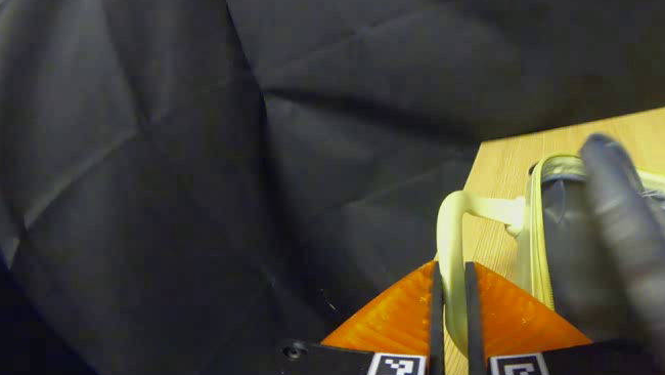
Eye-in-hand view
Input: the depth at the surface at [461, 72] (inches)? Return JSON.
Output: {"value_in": 19.7}
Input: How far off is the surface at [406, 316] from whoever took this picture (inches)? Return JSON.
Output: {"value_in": 4.0}
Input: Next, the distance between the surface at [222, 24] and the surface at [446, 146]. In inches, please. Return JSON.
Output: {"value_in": 22.0}
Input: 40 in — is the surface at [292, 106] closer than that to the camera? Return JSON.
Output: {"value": true}
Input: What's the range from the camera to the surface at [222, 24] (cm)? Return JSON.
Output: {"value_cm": 58.8}
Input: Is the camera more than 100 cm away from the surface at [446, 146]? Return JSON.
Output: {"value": false}
